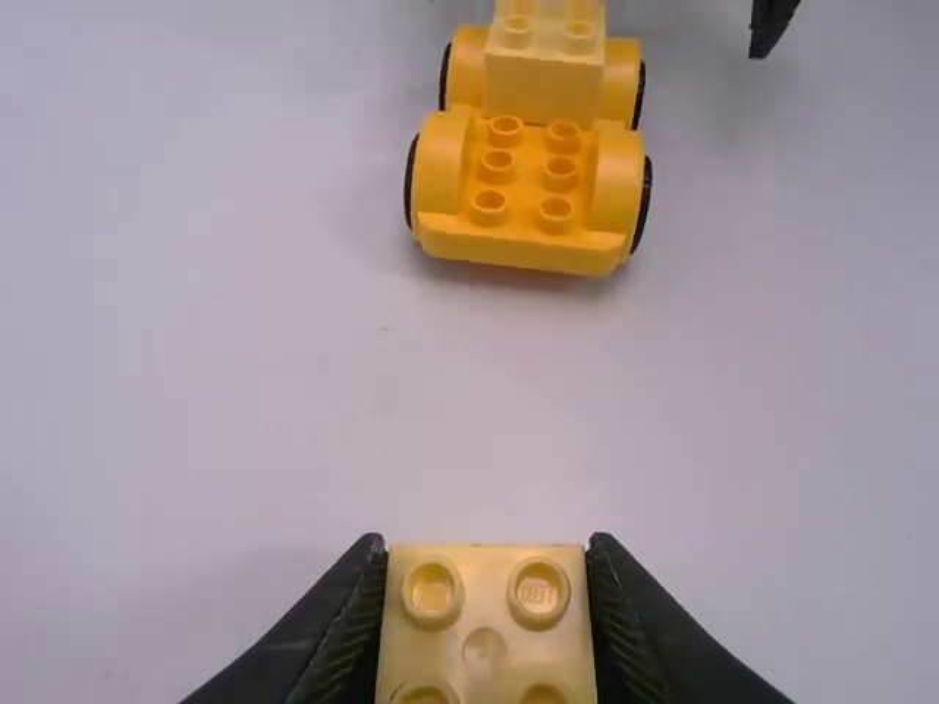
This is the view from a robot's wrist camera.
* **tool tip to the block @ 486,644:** 1.3cm
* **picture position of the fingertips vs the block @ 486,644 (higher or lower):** higher
